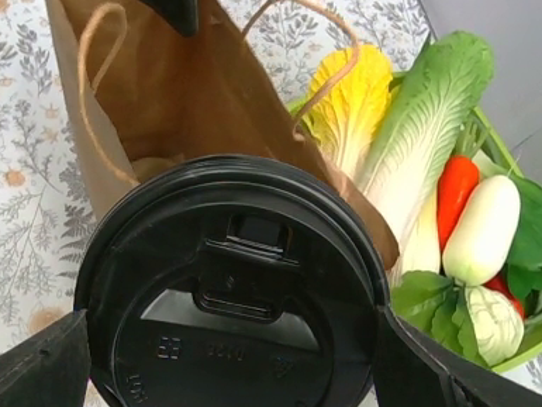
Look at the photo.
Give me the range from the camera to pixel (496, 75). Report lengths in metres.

0.779 m.

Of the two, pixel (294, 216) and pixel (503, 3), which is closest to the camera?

Pixel (294, 216).

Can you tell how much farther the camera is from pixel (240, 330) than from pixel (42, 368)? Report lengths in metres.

0.038 m.

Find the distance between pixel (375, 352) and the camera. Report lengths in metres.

0.143 m.

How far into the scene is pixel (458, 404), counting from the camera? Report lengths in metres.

0.090 m.

